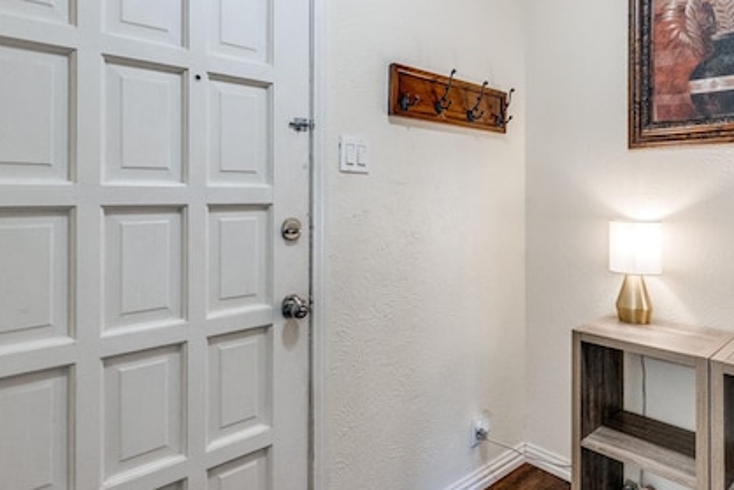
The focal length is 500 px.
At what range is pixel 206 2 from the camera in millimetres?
1269

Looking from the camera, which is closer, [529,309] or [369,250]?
[369,250]

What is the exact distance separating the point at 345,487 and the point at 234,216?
3.15 feet

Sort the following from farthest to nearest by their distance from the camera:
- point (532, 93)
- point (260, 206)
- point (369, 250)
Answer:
point (532, 93) → point (369, 250) → point (260, 206)

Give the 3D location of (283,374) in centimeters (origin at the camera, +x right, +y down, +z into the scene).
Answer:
(-24, 37, 151)

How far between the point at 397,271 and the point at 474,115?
2.35 feet

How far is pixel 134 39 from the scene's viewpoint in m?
1.18

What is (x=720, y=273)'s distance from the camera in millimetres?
1671

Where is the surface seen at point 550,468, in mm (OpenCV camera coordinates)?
(816, 975, 2235)

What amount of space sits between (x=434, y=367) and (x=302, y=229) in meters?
0.81

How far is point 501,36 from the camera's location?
81.5 inches

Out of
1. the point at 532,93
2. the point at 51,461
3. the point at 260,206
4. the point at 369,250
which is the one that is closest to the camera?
the point at 51,461

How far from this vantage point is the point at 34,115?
1086 millimetres

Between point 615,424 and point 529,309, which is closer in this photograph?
point 615,424

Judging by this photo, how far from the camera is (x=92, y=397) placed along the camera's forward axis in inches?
47.6

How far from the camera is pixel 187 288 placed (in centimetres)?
132

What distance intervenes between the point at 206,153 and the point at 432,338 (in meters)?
1.08

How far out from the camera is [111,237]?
1206 mm

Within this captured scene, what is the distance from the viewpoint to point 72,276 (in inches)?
45.7

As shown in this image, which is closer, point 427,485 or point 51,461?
point 51,461

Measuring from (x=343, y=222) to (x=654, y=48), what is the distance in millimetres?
1345

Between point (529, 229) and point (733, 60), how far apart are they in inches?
39.5

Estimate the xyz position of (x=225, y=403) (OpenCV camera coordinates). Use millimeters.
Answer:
(-380, 424, 1418)
